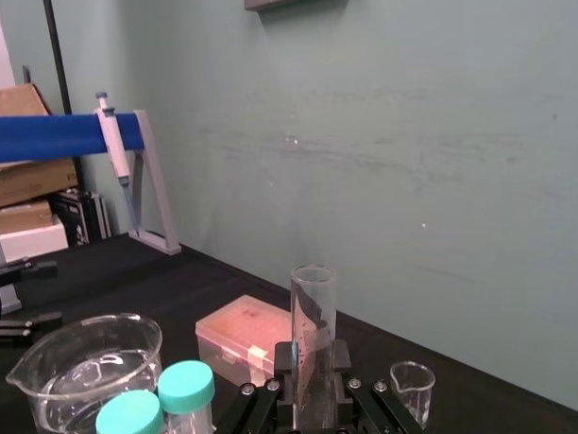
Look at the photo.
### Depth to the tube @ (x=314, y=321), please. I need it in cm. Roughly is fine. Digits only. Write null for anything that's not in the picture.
15

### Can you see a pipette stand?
yes

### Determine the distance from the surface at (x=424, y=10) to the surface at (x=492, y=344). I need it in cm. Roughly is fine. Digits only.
60

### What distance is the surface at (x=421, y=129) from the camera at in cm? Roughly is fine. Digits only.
67

